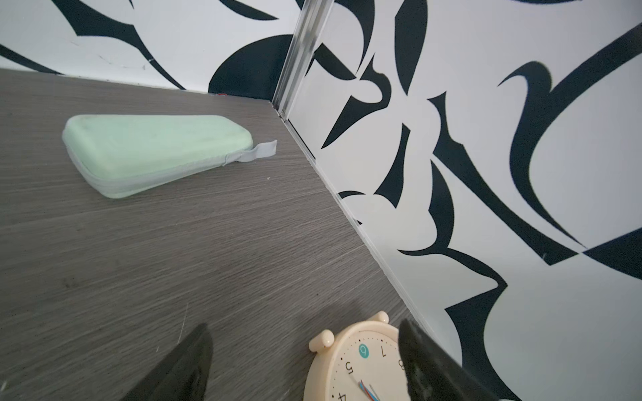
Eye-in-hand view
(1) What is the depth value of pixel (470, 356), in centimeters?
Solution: That's 29.8 centimeters.
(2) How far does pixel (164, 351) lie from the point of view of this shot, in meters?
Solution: About 0.161 meters from the camera.
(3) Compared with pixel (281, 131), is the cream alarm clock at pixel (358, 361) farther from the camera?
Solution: No
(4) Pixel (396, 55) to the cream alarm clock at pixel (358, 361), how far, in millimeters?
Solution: My estimate is 351 millimeters.
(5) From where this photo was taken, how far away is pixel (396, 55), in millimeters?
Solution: Around 317 millimeters.
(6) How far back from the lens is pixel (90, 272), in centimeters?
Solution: 17.0 centimeters from the camera.
